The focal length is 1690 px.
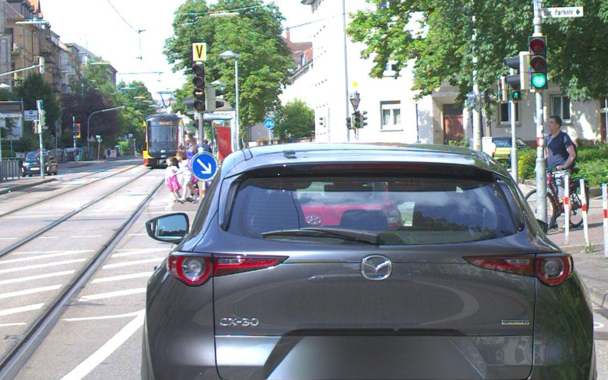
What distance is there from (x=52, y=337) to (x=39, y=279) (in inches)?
222

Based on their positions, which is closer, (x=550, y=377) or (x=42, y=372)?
(x=550, y=377)

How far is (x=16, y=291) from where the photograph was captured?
17570mm

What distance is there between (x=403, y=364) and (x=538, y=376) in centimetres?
49

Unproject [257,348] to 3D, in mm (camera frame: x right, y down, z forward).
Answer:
(-169, 574, 6151)

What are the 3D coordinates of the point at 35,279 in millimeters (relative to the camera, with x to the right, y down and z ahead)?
(-3035, 1002, 19111)

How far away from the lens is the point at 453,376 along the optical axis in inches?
243

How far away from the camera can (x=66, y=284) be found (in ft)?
60.1

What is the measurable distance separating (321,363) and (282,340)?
21cm

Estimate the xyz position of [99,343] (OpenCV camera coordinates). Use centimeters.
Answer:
(-157, 117, 1299)

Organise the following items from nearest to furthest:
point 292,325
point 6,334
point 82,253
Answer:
point 292,325
point 6,334
point 82,253

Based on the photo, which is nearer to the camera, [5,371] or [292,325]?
[292,325]

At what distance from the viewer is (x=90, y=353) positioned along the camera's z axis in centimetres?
1226

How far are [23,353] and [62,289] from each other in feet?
17.4

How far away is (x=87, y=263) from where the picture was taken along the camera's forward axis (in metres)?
21.4

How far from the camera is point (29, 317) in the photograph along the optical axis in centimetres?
1486

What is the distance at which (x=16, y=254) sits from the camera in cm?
2377

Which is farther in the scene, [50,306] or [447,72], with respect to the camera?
[447,72]

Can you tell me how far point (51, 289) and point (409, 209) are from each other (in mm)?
9923

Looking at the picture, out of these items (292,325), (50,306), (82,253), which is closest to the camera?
(292,325)

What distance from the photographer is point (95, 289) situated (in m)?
17.6

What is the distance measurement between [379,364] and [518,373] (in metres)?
0.51

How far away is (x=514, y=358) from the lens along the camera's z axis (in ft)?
20.2
